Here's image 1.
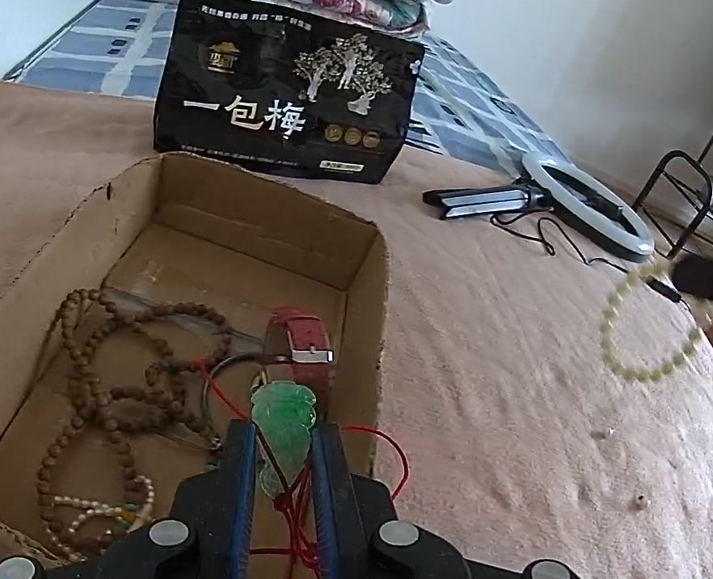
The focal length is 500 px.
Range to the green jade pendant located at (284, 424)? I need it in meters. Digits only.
0.12
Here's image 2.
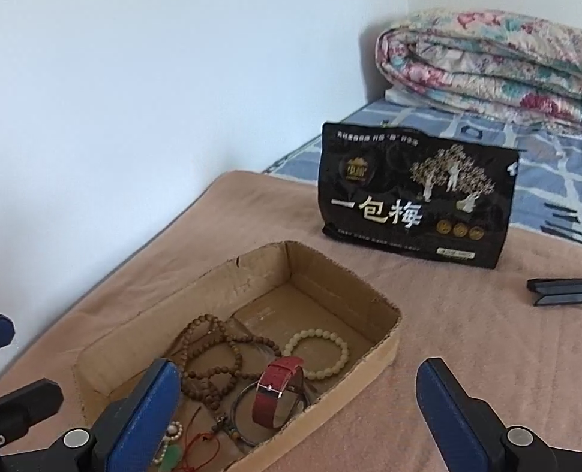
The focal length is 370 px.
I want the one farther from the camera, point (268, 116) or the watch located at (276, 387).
point (268, 116)
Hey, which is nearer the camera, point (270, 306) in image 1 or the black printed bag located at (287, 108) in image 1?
point (270, 306) in image 1
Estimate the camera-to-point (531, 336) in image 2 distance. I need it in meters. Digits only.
0.32
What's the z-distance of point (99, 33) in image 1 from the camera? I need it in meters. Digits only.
0.66
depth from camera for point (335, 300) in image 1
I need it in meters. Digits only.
0.35
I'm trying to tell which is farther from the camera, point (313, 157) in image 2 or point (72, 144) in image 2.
point (313, 157) in image 2
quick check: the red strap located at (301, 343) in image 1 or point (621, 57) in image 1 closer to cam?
red strap located at (301, 343) in image 1
